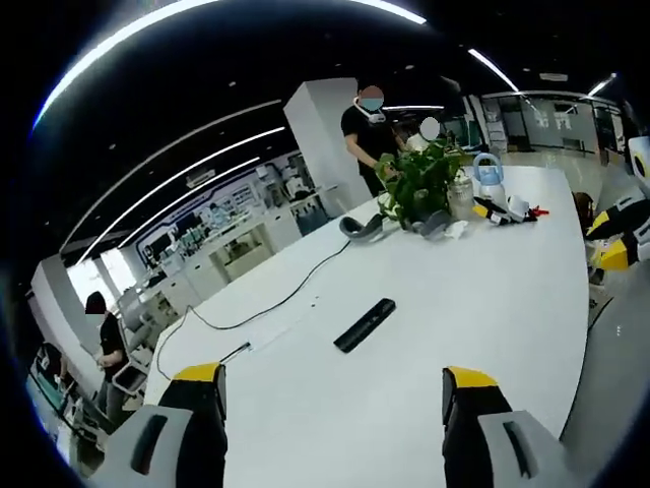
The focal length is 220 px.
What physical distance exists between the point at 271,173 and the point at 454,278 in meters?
5.277

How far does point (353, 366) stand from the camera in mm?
340

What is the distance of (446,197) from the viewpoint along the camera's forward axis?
63.2 cm

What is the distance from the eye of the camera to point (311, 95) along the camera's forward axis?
77.32 inches

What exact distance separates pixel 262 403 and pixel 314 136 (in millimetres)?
2802

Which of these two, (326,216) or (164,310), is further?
(326,216)

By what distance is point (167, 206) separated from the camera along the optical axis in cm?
362.1

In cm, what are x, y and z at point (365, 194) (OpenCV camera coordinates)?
(36.7, -80.4, 258.8)

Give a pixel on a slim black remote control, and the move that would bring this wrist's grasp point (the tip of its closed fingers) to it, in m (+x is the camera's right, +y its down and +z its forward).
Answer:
(365,325), offset (0.060, 0.081, 0.283)

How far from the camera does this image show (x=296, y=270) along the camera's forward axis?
788mm

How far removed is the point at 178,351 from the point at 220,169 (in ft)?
15.314

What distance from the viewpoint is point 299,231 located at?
2.573 meters

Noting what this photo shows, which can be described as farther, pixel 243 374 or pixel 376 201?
pixel 376 201

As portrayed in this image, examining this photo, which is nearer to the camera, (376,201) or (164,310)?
(376,201)

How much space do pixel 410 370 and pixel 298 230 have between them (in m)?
2.403

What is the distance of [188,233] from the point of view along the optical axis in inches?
154.20

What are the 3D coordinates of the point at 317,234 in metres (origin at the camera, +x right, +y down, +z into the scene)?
(-0.094, -0.125, 1.086)

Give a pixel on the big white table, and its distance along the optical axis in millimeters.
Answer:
(488, 305), 319 millimeters

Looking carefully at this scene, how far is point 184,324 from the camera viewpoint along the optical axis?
2.509 ft
